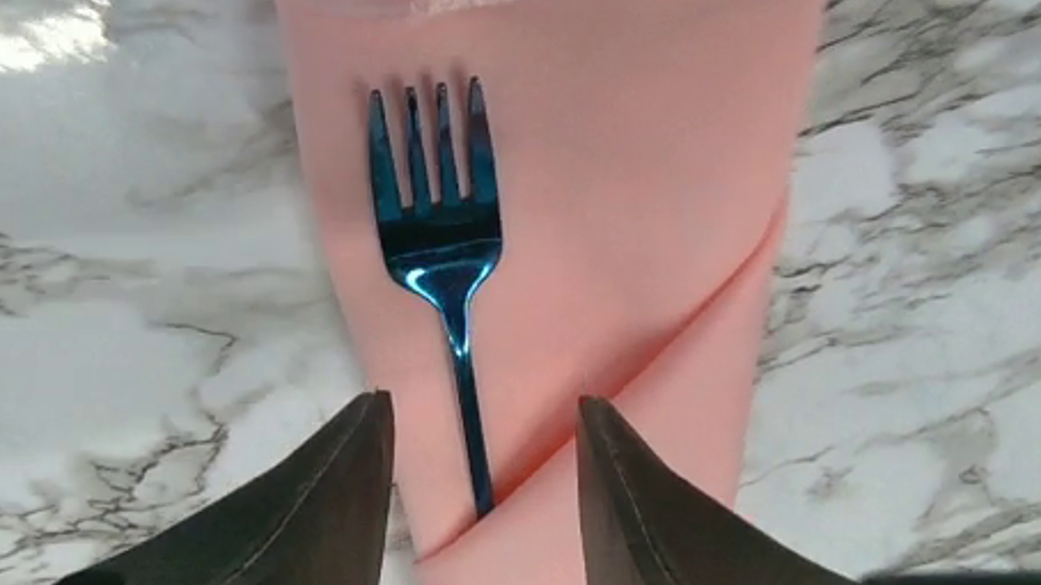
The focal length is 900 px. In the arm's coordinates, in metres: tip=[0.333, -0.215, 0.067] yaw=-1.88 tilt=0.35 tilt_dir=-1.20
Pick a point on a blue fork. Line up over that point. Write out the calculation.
Blue fork: pixel (439, 246)
Where the gripper would land: (438, 293)
Gap right in the picture ≈ 0.000 m
Gap up in the picture ≈ 0.012 m
Picture right, in the arm's axes = (cos(yaw), sin(yaw)) = (cos(-1.88), sin(-1.88)) = (-0.304, -0.953)
Picture up, in the arm's axes = (-sin(yaw), cos(yaw)) = (0.953, -0.304)
Move = gap right * picture right + gap up * picture up = 0.000 * (-0.304, -0.953) + 0.012 * (0.953, -0.304) = (0.011, -0.004) m
Goal = tip + move = (0.333, -0.215) + (0.011, -0.004) = (0.344, -0.219) m
Distance to move = sqrt(0.011^2 + (-0.004)^2) = 0.012 m
Already lined up (within 0.02 m)? 0.012 < 0.02, so yes
